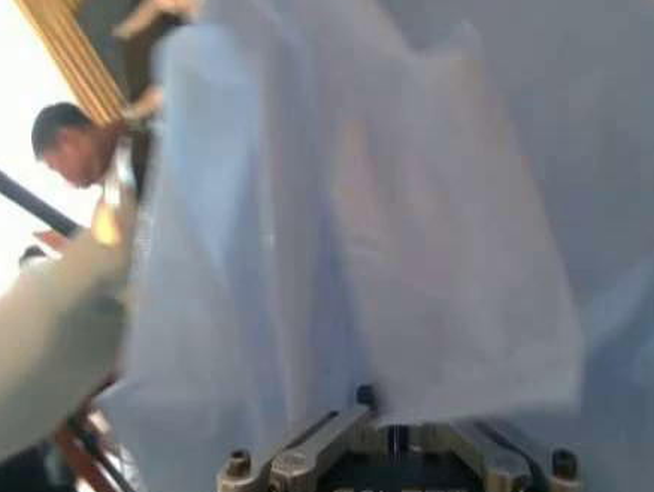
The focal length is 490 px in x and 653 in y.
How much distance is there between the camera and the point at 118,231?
396 mm

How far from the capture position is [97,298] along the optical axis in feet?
1.357

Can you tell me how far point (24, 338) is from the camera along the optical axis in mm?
419

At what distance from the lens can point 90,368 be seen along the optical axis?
439 mm

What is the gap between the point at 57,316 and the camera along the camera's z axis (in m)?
0.417

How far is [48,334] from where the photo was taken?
0.419 metres
